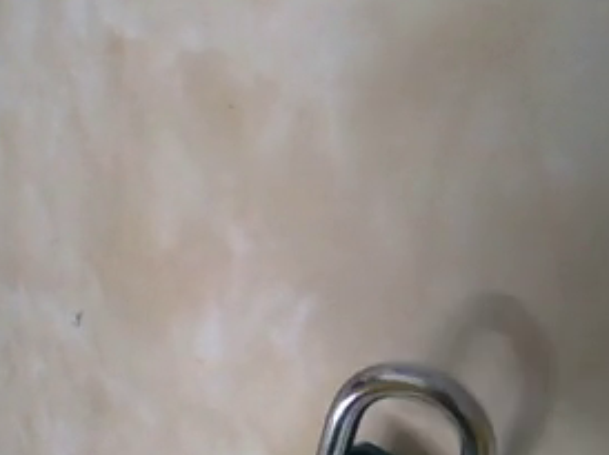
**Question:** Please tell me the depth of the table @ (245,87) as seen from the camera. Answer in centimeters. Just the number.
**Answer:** 14.7

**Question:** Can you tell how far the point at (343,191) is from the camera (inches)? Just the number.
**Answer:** 5.0

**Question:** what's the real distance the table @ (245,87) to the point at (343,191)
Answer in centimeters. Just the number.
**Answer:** 3.0

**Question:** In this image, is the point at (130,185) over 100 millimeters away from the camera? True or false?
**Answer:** true

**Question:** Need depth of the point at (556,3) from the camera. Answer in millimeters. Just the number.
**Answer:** 95

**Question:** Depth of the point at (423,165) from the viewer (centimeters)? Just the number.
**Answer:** 11.3

